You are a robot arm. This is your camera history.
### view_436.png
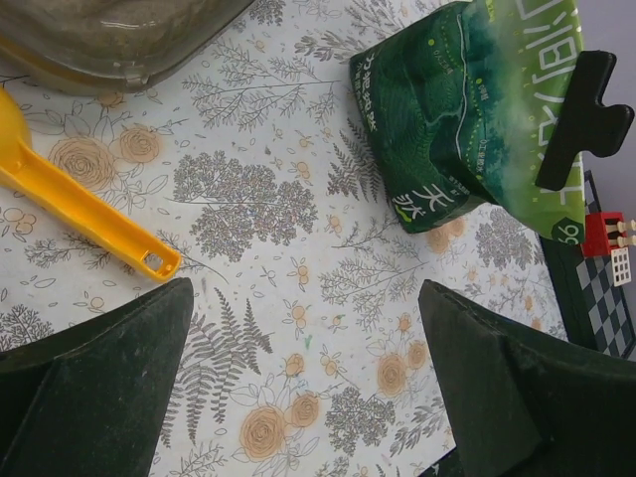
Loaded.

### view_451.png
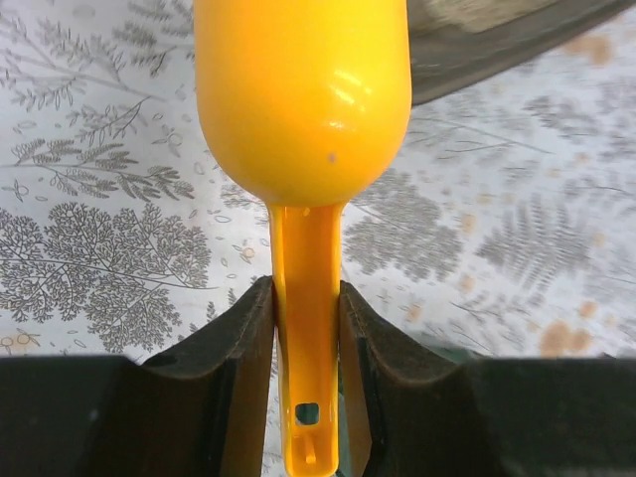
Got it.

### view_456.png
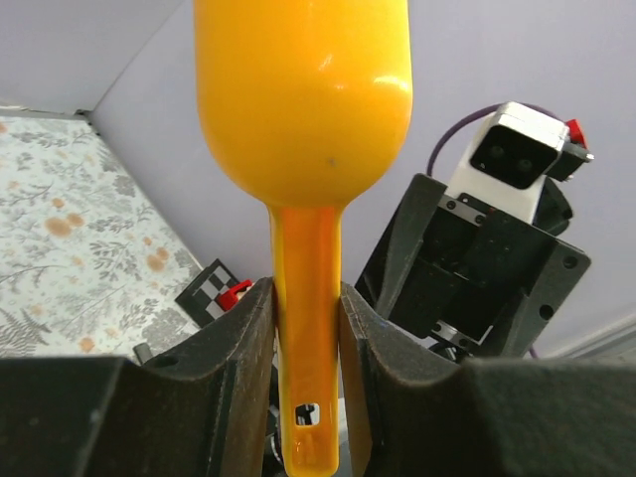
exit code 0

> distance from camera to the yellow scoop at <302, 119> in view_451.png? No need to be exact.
9cm
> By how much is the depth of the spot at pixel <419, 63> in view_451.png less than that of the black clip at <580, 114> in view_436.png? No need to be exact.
6cm
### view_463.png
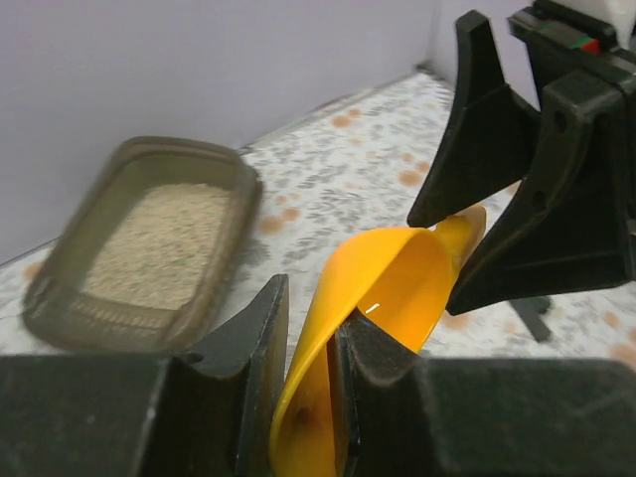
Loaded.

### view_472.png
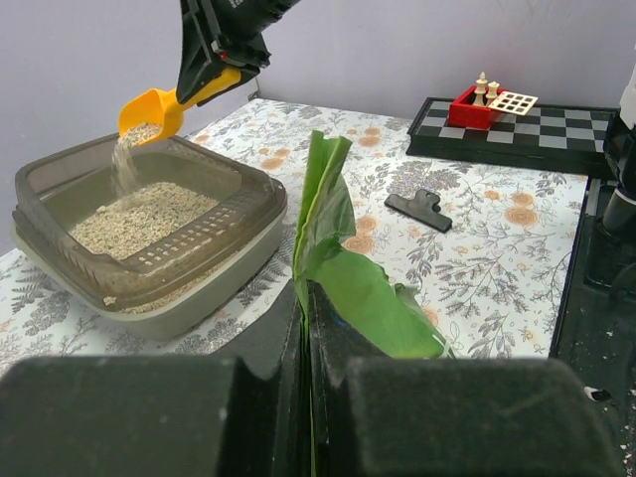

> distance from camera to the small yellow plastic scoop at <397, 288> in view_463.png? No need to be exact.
18cm
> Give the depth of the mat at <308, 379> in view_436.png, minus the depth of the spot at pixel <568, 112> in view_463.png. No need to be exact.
22cm
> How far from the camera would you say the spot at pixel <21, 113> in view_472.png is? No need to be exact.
59cm
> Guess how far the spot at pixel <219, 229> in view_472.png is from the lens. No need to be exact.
43cm
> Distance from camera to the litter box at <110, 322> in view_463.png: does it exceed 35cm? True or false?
true
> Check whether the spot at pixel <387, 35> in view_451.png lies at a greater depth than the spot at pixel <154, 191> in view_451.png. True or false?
false
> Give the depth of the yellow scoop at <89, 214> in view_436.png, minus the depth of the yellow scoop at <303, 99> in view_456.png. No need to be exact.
16cm
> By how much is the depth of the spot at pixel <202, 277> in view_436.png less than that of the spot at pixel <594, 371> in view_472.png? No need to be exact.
5cm
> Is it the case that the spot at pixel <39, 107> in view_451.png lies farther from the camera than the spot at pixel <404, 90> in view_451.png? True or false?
true
